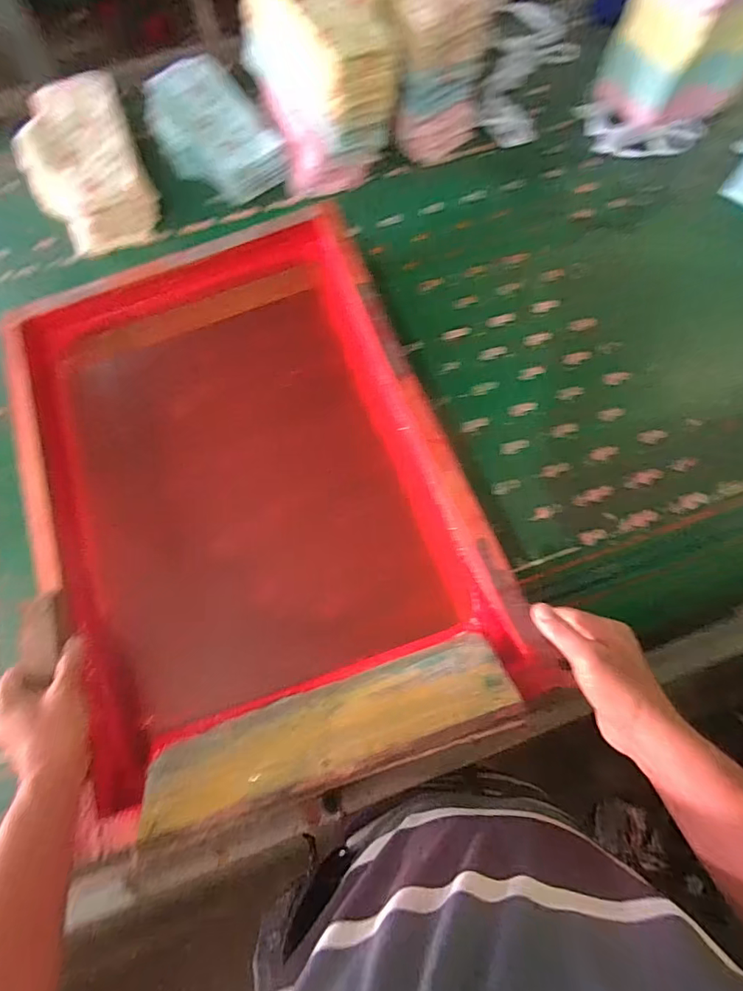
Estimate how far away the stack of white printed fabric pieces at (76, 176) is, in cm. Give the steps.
Endpoints: (50, 83), (114, 251)
True size ≈ 31.6 cm
Size in pixels = √((114 - 50)² + (251 - 83)²) = 180 px
Focal length ≈ 450 px
Depth = focal length · true size / size in pixels = 450 · 31.6 / 180 = 79.0 cm
